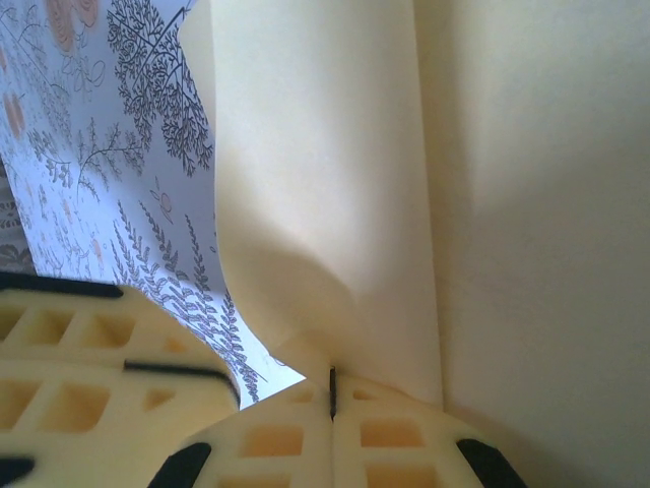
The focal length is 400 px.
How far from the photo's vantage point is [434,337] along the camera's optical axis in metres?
0.07

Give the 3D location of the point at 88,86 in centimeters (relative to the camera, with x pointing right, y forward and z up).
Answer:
(-10.9, 17.8, 7.1)

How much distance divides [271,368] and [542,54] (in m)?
0.11

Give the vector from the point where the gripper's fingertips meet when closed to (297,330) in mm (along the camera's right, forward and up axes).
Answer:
(-9, 4, 14)

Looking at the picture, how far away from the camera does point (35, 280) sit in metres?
0.10

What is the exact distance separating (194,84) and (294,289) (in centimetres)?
6.7

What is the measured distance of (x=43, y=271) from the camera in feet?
1.49

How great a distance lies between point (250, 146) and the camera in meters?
0.09

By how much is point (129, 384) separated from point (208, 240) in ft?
0.20

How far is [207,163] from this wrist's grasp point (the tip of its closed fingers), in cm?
7.5

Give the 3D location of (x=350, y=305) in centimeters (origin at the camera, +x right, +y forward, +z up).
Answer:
(0.5, 8.2, -1.3)

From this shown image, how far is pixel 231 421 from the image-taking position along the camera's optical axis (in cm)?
6.9

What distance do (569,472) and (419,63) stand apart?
0.230 feet

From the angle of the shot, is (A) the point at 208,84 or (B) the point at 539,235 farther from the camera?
(A) the point at 208,84

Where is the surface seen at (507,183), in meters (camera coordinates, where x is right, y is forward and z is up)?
(0.027, 0.058, 0.009)

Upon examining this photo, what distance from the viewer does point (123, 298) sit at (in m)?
0.10

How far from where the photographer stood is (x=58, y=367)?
0.08 metres

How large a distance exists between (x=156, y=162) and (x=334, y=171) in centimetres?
9.6

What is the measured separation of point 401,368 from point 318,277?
25 millimetres

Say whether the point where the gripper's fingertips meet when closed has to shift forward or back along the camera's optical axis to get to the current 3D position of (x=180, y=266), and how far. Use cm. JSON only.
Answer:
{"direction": "forward", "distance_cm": 6.3}

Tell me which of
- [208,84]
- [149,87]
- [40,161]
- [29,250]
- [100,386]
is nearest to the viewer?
[100,386]

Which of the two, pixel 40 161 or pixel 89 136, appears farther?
pixel 40 161

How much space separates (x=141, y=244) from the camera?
0.597ft

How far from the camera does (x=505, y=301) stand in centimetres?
6.4

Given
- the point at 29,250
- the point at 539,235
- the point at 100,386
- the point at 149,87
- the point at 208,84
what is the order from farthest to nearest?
the point at 29,250 → the point at 149,87 → the point at 208,84 → the point at 100,386 → the point at 539,235

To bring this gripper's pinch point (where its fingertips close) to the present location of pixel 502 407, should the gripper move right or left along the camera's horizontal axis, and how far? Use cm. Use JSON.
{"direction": "right", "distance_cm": 2.9}

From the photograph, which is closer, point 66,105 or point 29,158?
point 66,105
